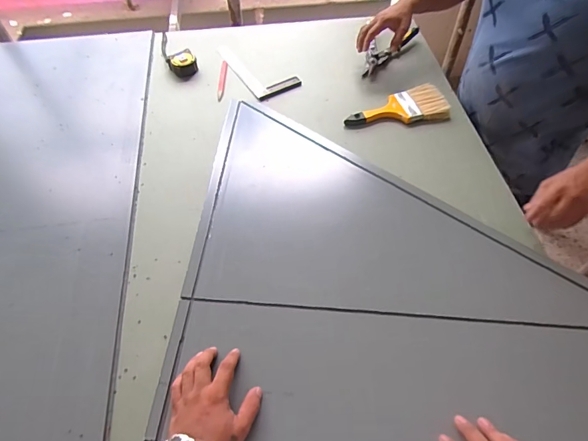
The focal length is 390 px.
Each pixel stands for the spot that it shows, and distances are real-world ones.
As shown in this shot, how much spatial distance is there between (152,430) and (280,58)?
87.3cm

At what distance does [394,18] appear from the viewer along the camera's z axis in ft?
2.968

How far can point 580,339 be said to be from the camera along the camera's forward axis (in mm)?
620

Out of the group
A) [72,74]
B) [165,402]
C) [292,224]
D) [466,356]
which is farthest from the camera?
[72,74]

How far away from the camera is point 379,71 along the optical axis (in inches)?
39.70

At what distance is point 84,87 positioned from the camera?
0.965m

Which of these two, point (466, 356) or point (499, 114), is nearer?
point (466, 356)

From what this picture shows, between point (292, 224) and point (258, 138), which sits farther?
point (258, 138)

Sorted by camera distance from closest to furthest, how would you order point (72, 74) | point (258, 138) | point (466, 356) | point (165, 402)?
point (165, 402), point (466, 356), point (258, 138), point (72, 74)

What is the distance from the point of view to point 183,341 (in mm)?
625

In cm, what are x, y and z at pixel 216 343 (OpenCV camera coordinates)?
(-12.3, 19.7, 62.2)

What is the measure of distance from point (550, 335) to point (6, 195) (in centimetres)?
102.5

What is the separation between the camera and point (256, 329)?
632 mm

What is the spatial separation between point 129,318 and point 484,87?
861 mm

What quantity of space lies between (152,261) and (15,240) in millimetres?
262

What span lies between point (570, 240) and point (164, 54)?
1.757m

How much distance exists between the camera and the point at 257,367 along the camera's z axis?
0.601 metres

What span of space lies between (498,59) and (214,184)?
2.111 feet

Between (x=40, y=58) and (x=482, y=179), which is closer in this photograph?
(x=482, y=179)

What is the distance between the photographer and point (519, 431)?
59.4cm

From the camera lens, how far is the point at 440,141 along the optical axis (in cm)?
87.9

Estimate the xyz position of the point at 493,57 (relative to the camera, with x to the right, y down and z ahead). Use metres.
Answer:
(0.421, -0.343, 0.819)

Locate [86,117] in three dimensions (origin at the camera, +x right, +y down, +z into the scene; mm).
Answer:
(-484, -239, 905)
